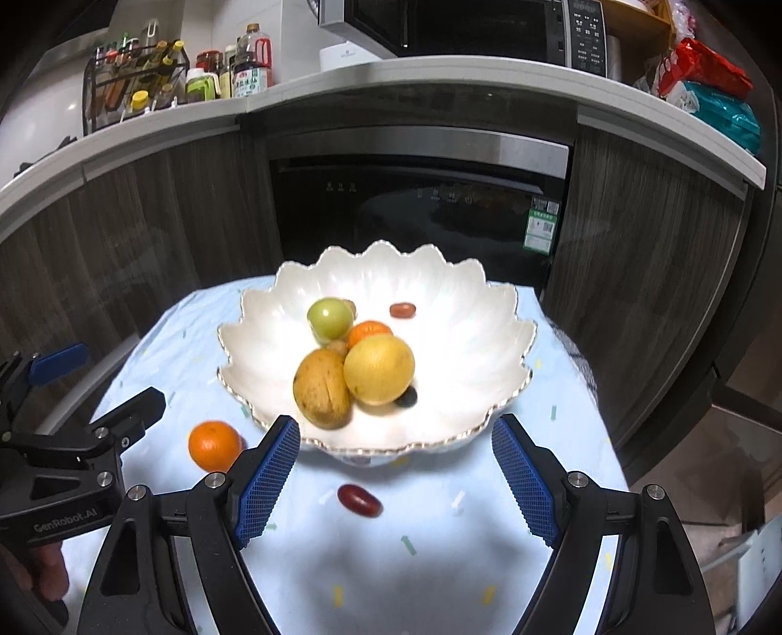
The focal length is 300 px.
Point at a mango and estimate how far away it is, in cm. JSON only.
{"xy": [320, 388], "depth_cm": 23.0}
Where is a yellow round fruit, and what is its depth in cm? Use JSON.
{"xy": [379, 369], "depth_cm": 22.0}
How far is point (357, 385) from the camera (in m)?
0.224
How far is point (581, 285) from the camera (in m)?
0.415
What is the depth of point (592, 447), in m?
0.207
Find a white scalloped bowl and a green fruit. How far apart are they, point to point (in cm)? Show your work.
White scalloped bowl: at (274, 312), depth ≈ 31.1 cm
Green fruit: at (330, 320), depth ≈ 29.2 cm
Offset in the image plane ≈ 6.9 cm
Depth offset = 31.1 - 29.2 = 1.9 cm
Distance = √(offset in the image plane² + depth offset²) = √(6.9² + 1.9²) = 7.2 cm
